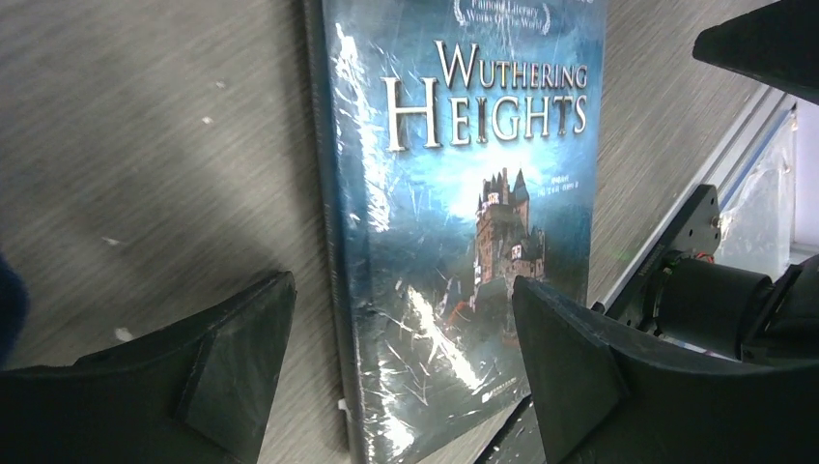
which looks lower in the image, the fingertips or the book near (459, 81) The fingertips
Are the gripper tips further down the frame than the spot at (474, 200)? Yes
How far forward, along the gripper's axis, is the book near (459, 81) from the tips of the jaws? Around 6.0 cm
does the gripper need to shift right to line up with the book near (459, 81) Yes
